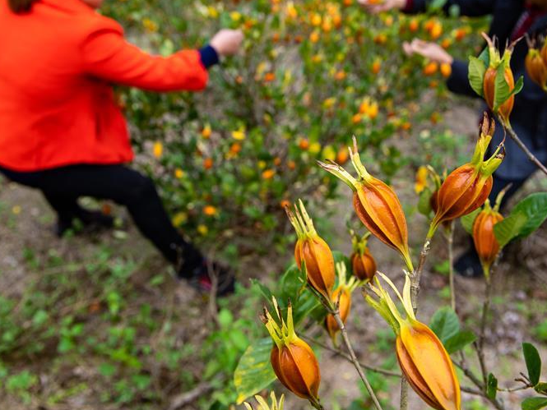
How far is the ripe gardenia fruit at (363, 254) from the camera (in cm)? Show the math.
Opposite edges: (357, 233), (364, 281)
Actual size ≈ 8.2 cm
Apparent size = sqrt((364 - 357)^2 + (281 - 233)^2) = 49 px
Focal length ≈ 460 px
Distance from the camera = focal length * actual size / apparent size = 460 * 8.2 / 49 = 77.0 cm
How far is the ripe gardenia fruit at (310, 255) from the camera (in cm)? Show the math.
Opposite edges: (285, 209), (333, 288)
Actual size ≈ 11.6 cm
Apparent size = sqrt((333 - 285)^2 + (288 - 209)^2) = 92 px
Distance from the camera = focal length * actual size / apparent size = 460 * 11.6 / 92 = 58.0 cm
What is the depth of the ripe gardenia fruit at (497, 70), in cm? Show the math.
Opposite edges: (486, 36), (507, 120)
Actual size ≈ 12.5 cm
Apparent size = sqrt((507 - 486)^2 + (120 - 36)^2) = 87 px
Distance from the camera = focal length * actual size / apparent size = 460 * 12.5 / 87 = 66.1 cm
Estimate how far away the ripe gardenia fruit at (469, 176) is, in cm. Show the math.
Opposite edges: (494, 131), (427, 238)
Actual size ≈ 14.6 cm
Apparent size = sqrt((494 - 427)^2 + (238 - 131)^2) = 126 px
Distance from the camera = focal length * actual size / apparent size = 460 * 14.6 / 126 = 53.3 cm
